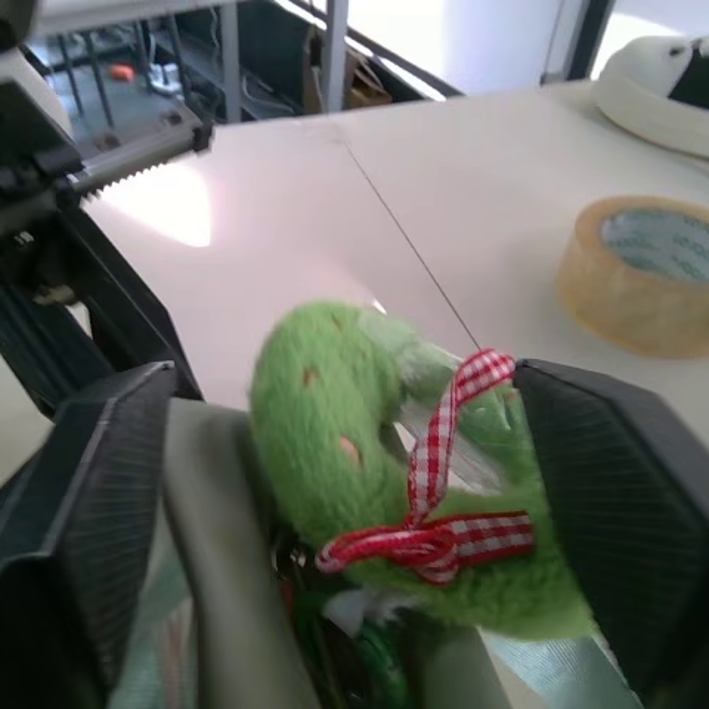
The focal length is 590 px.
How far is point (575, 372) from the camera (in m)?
0.090
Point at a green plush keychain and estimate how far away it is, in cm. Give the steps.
Location: (343, 370)
Edges: (349, 305), (453, 622)
Apparent span = √((453 − 349)² + (622 − 305)²) = 334 px
Physical span ≈ 6.0 cm
Depth = focal length × physical span ÷ apparent span = 590 × 6.0 ÷ 334 = 10.6 cm
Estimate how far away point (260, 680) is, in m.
0.090
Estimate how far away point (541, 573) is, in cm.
8.5
